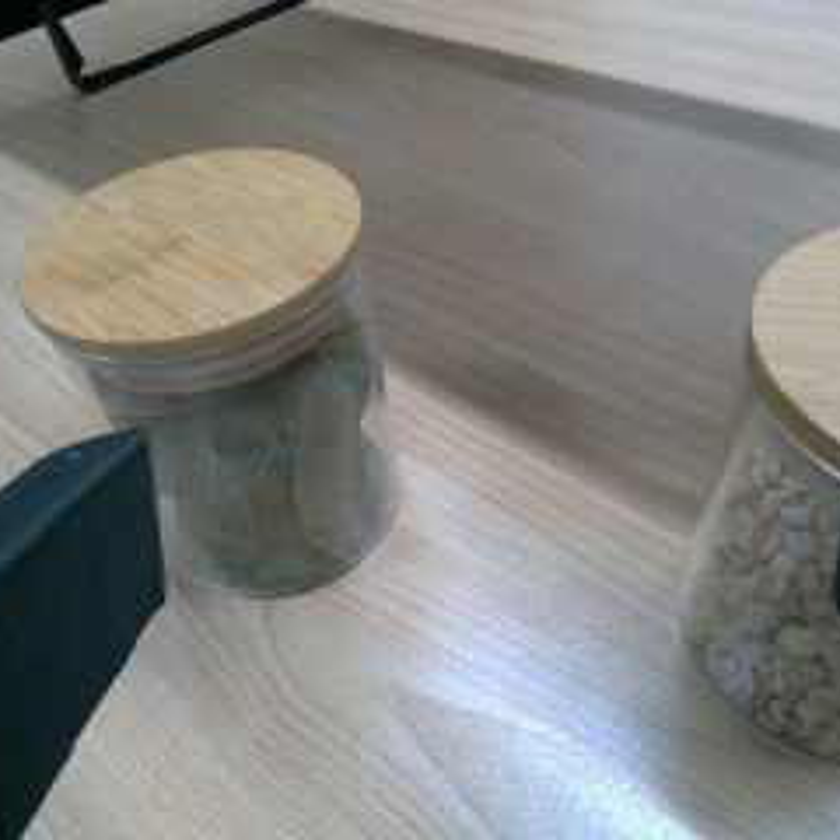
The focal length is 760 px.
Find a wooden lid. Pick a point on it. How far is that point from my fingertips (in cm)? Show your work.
Where the fingertips would meet: pixel (489, 463), depth ≈ 11.2 cm
Wooden lid: pixel (197, 253), depth ≈ 14.3 cm
Ahead = object depth - fingertip depth = 14.3 - 11.2 = 3.1 cm
Right of the fingertips ≈ -5.2 cm
Down from the fingertips ≈ -3.8 cm
Distance = √(ahead² + right² + down²) = √(3.1² + (-5.2)² + (-3.8)²) = 7.1 cm
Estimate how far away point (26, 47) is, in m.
0.492
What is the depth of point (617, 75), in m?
0.378
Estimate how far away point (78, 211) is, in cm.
15.8
